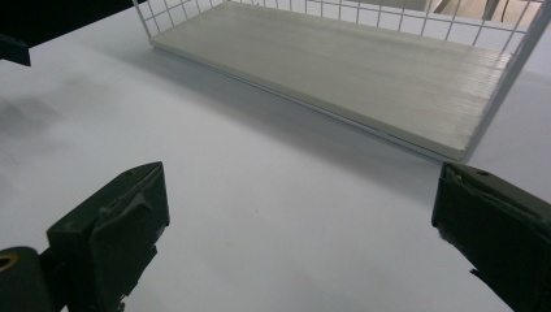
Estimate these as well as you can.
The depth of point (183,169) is 9 inches.
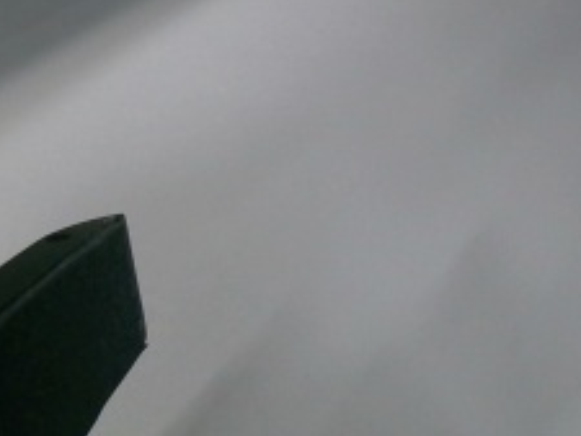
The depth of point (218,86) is 7 inches.
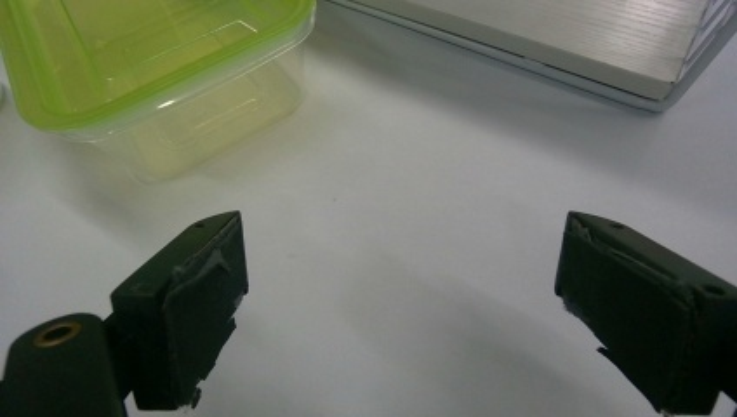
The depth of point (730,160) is 6 inches.
